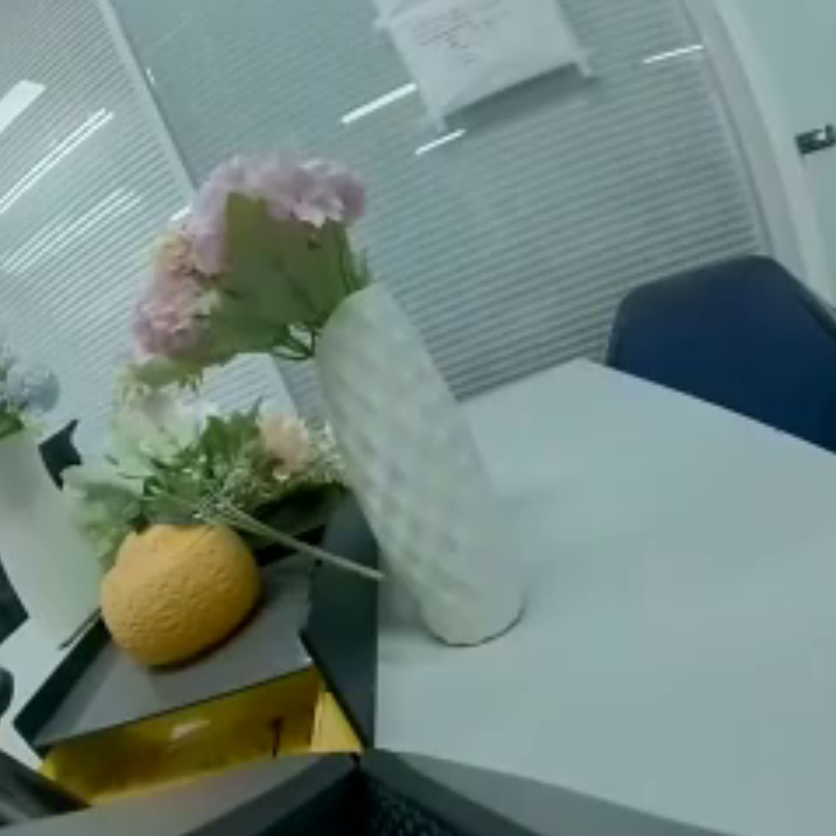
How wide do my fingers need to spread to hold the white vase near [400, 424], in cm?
Roughly 7 centimeters
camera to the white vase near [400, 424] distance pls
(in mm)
Roughly 256 millimeters
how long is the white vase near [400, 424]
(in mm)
Roughly 200 millimeters
